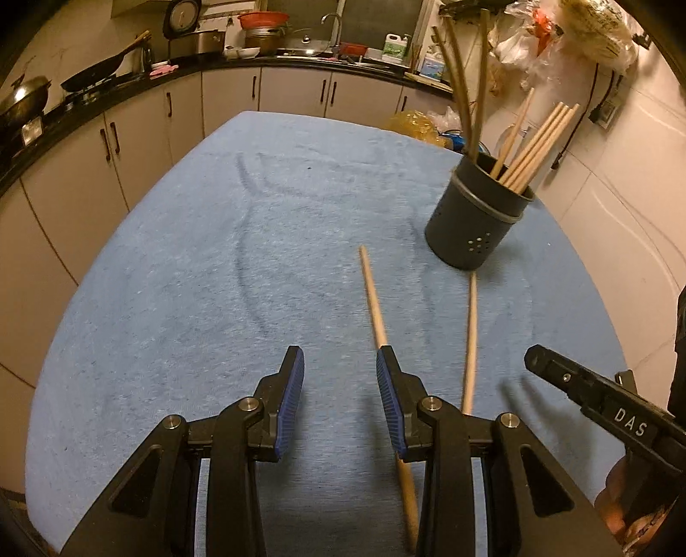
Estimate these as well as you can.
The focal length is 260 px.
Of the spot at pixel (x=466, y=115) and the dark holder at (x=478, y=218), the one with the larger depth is the dark holder at (x=478, y=218).
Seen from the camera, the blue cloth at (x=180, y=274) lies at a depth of 181 millimeters.
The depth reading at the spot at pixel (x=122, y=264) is 172 millimeters.
